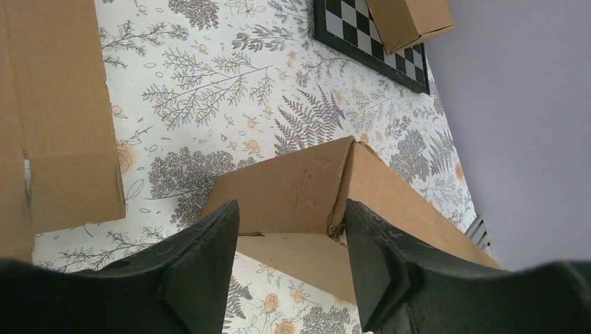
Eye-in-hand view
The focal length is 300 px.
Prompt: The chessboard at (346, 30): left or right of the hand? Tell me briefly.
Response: Going by the photo, right.

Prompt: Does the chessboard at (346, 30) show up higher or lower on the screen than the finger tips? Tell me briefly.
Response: The chessboard at (346, 30) is higher in the shot.

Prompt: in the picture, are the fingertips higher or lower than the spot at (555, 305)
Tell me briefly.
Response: In the picture, the fingertips appear higher than the spot at (555, 305).

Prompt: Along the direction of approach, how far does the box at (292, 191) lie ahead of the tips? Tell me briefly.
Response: Around 0.032 m forward.

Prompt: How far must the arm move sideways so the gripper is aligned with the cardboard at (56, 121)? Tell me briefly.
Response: Close to 0.182 m to the left.

